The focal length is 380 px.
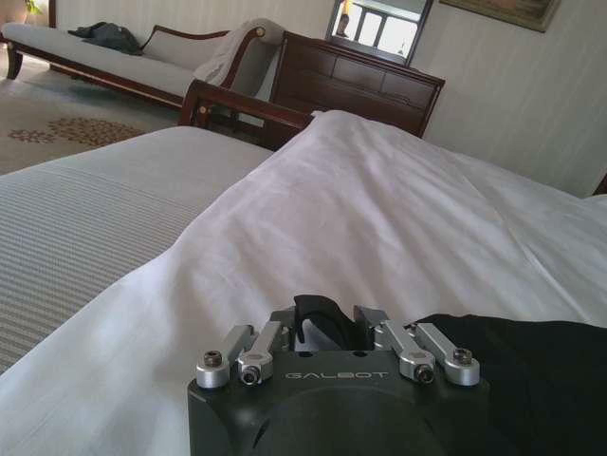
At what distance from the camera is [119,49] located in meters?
2.906

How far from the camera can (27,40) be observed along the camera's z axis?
258.4cm

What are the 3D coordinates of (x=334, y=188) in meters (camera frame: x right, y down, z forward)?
(0.039, -0.063, 0.529)

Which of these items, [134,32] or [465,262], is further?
[134,32]

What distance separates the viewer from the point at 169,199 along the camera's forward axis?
2.409 feet

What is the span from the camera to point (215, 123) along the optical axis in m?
3.048

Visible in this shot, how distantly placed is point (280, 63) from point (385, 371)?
2860 mm

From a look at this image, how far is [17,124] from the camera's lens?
2.028 meters

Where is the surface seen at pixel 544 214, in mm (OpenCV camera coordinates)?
(480, -39, 750)

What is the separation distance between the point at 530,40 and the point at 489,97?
1.511 ft

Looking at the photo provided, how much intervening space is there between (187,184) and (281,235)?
542 millimetres

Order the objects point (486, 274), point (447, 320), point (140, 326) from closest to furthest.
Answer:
point (140, 326), point (447, 320), point (486, 274)

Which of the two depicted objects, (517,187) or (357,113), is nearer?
(517,187)

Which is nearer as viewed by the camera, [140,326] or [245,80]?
[140,326]

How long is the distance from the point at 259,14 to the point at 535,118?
7.797 feet

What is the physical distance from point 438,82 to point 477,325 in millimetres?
2644

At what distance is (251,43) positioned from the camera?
2426 millimetres

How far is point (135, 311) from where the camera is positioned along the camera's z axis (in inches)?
8.70

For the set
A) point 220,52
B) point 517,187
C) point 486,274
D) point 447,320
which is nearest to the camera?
point 447,320

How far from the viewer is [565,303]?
0.383 m

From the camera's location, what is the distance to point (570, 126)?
2.966 meters

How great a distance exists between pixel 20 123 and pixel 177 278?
243.0 centimetres

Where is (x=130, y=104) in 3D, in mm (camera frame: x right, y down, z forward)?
(-1463, -1073, 3082)
